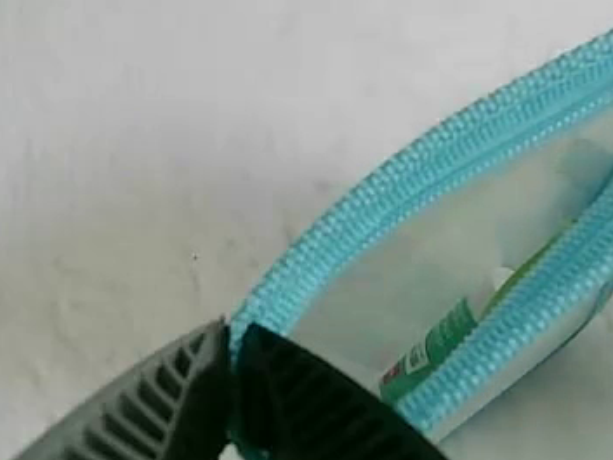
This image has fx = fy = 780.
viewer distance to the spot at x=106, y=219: 32 centimeters
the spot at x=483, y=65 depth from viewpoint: 34 centimeters
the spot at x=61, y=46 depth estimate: 34 centimeters
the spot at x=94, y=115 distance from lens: 34 centimeters
